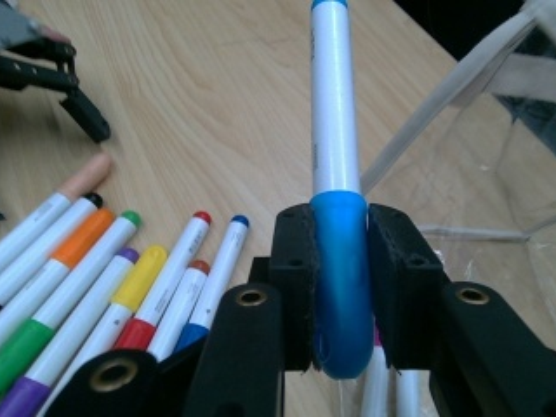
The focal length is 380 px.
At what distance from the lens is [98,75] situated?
0.37 m

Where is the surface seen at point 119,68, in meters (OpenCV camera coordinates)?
(-0.152, -0.135, 0.375)

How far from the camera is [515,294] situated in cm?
30.3

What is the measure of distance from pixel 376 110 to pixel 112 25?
295 mm

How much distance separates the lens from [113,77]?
367 mm

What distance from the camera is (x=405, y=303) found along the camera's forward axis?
7.1 centimetres

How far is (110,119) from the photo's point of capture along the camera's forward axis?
33.9 centimetres

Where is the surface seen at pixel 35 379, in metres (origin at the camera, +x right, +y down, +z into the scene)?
(-0.128, 0.091, 0.209)

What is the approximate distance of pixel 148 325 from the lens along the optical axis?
233 millimetres

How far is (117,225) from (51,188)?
0.07m

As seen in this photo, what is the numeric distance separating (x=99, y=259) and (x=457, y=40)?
5.418 ft

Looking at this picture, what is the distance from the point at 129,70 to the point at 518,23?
0.34m

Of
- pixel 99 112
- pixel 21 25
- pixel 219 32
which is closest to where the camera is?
pixel 21 25

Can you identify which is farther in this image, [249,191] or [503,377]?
[249,191]

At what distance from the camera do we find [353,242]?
0.10 m

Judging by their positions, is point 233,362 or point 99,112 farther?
point 99,112

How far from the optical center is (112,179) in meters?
0.30
